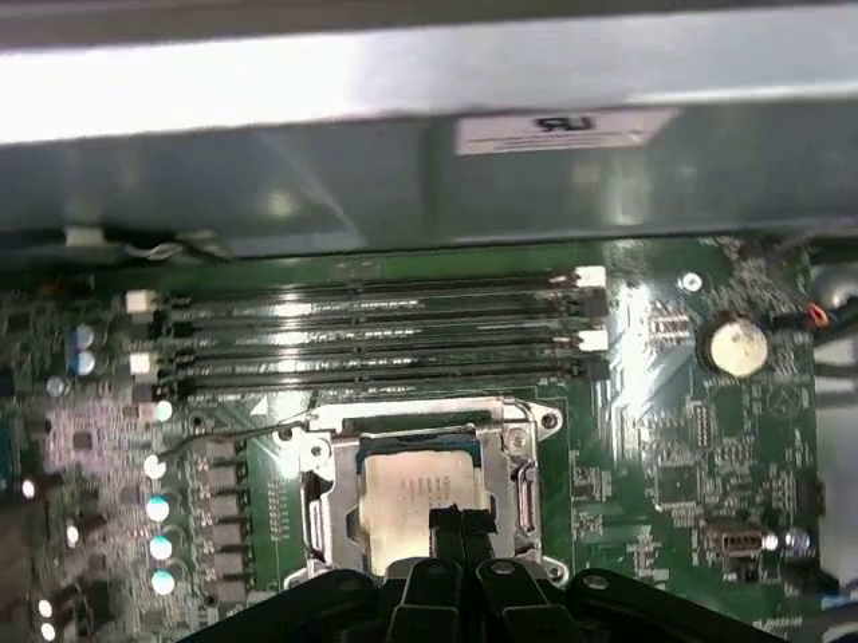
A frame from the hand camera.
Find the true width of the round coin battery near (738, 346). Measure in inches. Looks like 0.9 in.
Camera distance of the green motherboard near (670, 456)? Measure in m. The depth is 0.191 m.
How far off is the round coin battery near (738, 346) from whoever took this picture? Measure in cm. It's 18.3 cm away.
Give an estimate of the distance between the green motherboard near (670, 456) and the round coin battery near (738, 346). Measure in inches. I get 1.8 in.
